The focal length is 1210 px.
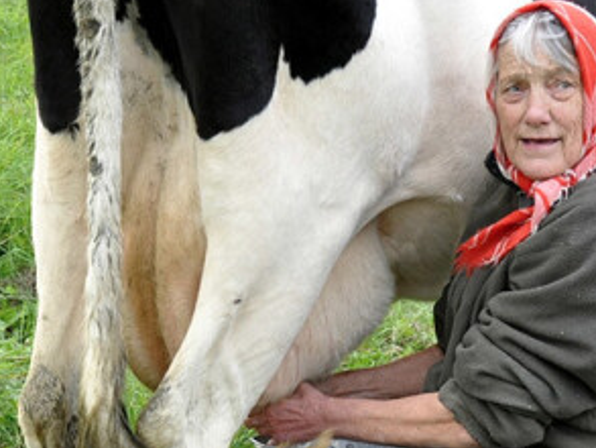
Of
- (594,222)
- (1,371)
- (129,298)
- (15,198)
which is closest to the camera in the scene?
(594,222)

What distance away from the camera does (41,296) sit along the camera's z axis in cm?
241

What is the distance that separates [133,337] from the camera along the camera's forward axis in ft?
8.27

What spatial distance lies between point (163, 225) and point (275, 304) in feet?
0.96

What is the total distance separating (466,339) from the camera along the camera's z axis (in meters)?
2.21

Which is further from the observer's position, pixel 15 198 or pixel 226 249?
pixel 15 198

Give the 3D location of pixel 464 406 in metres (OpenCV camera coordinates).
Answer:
(0.30, 0.33, 2.18)

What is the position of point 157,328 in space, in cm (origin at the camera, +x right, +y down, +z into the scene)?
(-29, 22, 250)

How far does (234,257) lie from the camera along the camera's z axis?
218cm

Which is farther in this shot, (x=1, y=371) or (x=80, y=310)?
(x=1, y=371)

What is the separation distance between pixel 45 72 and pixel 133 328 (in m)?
0.55

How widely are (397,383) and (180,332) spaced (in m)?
0.58

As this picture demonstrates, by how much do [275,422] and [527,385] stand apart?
0.54 metres

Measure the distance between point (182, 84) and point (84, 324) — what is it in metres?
0.48

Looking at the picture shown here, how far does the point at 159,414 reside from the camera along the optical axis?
7.18ft

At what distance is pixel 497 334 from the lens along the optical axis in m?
2.14

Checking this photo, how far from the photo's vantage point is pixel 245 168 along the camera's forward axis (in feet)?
7.07

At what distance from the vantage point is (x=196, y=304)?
2.30 m

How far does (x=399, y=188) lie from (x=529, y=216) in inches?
11.1

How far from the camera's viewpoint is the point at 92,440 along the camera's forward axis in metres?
2.17

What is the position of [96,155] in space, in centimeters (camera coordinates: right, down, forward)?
(-35, -12, 215)

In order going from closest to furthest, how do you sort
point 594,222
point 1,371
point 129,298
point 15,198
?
point 594,222, point 129,298, point 1,371, point 15,198

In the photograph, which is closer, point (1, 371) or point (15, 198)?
point (1, 371)
